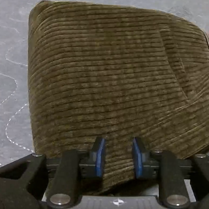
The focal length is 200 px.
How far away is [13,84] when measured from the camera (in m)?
0.271

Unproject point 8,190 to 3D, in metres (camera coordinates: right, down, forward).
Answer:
(-0.037, 0.033, 0.065)

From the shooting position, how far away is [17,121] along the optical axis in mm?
233

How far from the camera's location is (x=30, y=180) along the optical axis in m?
0.076

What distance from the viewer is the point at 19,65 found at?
29.7 centimetres

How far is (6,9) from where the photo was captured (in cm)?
40.8

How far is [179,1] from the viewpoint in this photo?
58.9 cm

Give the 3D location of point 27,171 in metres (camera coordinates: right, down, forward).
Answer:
(-0.035, 0.030, 0.083)

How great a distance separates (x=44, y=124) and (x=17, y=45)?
236 mm

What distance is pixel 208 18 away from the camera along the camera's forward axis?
54.3cm

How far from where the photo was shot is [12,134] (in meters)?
0.222

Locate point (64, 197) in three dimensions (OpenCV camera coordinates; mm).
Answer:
(-15, 33, 65)

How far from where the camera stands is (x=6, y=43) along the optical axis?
1.071 ft

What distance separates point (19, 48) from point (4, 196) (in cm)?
31.2

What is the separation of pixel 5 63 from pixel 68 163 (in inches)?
10.50
